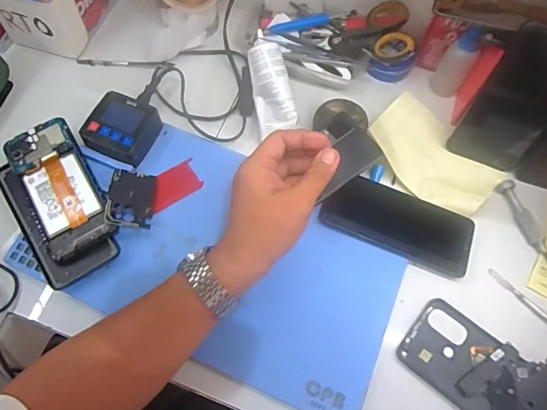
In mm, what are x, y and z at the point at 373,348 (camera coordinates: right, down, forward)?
(93, 137, 436)

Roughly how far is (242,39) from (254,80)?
8.0 cm

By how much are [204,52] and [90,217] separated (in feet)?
0.858

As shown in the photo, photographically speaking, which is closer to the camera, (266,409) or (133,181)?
(266,409)

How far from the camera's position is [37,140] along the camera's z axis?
1.557 ft

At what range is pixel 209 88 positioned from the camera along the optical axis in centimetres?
54.3

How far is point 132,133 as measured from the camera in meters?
0.482

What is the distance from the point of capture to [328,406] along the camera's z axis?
412 millimetres

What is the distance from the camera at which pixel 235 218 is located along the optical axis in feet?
1.256

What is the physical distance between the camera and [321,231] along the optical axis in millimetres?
481

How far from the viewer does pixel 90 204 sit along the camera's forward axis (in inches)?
17.60

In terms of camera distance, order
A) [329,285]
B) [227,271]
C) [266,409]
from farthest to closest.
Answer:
[329,285], [266,409], [227,271]

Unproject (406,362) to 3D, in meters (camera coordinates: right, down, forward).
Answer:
(0.125, 0.151, 0.439)

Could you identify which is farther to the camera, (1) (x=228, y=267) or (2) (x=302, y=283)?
(2) (x=302, y=283)

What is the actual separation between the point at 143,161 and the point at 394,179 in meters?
0.284

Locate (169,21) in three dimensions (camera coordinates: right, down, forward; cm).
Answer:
(-13.5, -23.5, 56.0)

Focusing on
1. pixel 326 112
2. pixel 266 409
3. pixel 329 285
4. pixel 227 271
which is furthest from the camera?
pixel 326 112

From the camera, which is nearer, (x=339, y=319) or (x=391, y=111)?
(x=339, y=319)

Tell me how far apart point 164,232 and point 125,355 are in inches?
5.62

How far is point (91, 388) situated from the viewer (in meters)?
0.352

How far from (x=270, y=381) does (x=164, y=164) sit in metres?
0.257

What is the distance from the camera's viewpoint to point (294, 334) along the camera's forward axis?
17.17 inches

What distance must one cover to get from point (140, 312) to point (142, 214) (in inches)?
4.87
